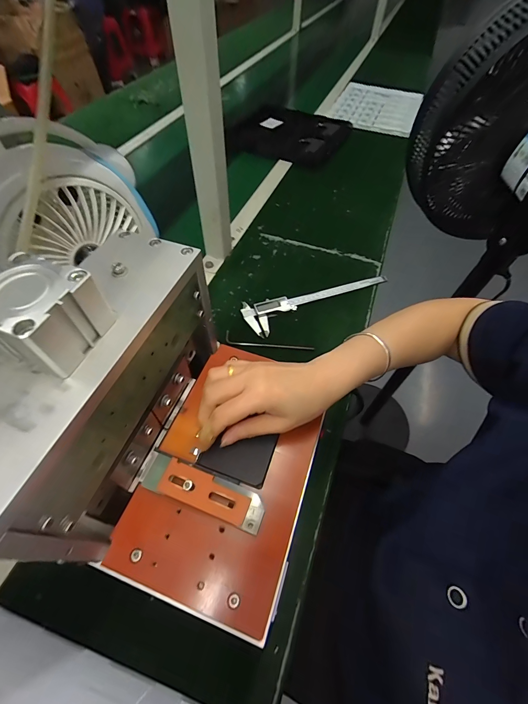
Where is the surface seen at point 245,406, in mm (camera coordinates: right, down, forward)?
(-16, 46, 259)

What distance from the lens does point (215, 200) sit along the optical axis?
52.3cm

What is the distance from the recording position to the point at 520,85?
0.435 m

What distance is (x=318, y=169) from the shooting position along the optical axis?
826mm

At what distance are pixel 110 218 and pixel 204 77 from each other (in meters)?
0.210

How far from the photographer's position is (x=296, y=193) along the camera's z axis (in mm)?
750

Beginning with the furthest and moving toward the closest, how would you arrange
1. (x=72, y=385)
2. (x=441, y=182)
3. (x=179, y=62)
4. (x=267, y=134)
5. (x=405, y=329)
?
(x=267, y=134) > (x=441, y=182) > (x=179, y=62) > (x=405, y=329) > (x=72, y=385)

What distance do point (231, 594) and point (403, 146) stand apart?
4.216 feet

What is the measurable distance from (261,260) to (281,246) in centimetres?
6.2

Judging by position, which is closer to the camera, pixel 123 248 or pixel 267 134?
pixel 123 248

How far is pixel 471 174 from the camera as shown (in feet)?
1.698

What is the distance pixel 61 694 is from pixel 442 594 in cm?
27.5

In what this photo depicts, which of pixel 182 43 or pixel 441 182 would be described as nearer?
pixel 182 43

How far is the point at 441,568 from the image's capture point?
8.69 inches

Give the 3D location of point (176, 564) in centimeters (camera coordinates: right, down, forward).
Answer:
(-7.0, 17.0, 24.5)

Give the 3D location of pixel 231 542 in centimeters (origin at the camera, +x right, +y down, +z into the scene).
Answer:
(-2.7, 15.9, 25.7)

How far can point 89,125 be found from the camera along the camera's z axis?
2.997 feet

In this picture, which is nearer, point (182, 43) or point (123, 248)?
point (123, 248)

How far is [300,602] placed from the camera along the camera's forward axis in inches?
12.62

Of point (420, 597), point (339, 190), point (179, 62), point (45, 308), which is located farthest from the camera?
point (339, 190)

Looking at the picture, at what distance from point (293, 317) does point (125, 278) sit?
33.9 cm

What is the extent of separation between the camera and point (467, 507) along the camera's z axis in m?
0.229

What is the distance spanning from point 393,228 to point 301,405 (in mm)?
514
